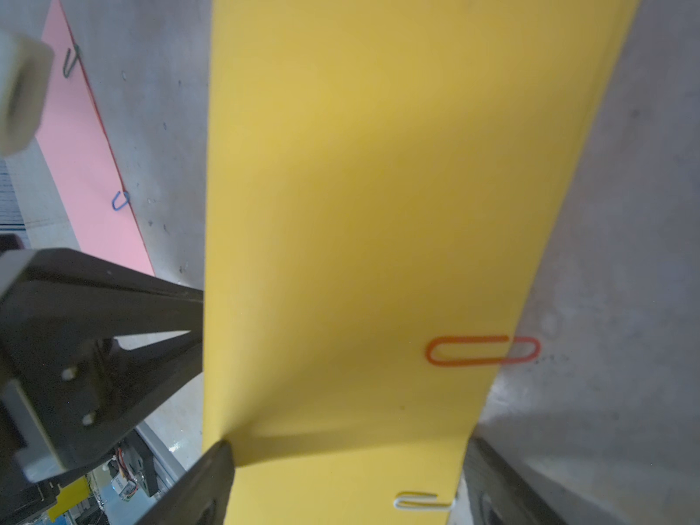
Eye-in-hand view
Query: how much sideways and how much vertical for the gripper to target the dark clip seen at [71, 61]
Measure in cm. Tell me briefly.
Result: Just 18.3 centimeters to the left and 12.0 centimeters up.
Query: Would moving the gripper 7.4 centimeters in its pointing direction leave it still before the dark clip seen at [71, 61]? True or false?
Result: True
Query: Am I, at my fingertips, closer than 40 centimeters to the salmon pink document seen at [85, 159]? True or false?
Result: True
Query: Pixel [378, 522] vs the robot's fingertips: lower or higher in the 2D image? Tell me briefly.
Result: In the 2D image, pixel [378, 522] appears lower than the robot's fingertips.
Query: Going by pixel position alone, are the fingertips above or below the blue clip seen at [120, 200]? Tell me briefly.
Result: The fingertips appear below the blue clip seen at [120, 200] in the 2D image.
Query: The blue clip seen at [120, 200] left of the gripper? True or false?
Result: True
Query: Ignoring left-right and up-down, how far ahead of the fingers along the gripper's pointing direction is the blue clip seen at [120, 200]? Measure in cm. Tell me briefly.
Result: 14.2 centimeters or so.
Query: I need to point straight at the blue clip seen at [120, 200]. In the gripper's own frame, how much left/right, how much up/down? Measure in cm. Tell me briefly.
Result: Move 16.2 centimeters to the left and 4.2 centimeters up.
